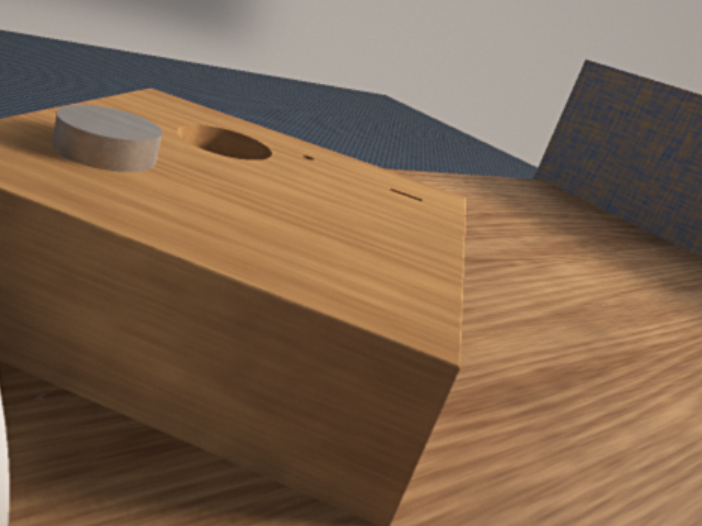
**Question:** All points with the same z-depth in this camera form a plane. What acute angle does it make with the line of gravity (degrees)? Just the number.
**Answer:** 23

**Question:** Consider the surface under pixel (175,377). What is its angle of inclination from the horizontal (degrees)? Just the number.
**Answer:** 90

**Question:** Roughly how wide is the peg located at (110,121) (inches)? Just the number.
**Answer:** 1.5

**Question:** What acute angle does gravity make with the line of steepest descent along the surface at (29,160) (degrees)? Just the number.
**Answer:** 90

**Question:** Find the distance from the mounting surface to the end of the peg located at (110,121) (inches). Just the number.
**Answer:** 0.5

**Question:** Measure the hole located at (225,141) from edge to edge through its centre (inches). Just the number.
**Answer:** 1.8

